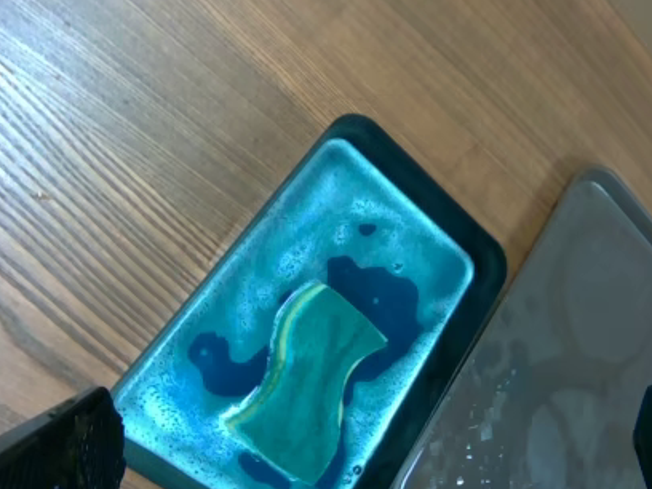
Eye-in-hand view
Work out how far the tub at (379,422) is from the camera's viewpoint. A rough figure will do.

Around 390 millimetres.

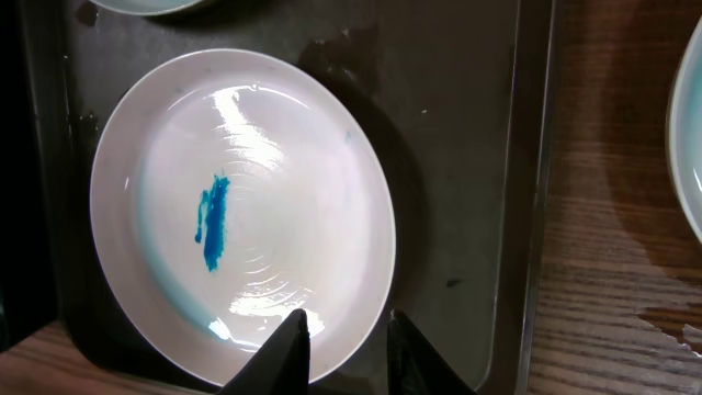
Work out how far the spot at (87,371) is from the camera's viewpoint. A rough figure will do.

Around 270 millimetres.

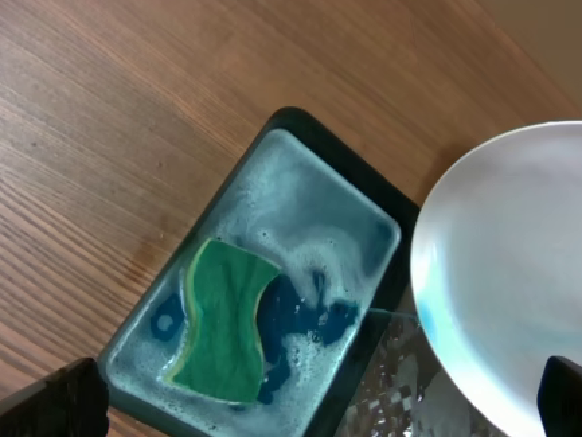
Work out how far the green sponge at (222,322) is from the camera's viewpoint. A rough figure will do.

Around 356 millimetres.

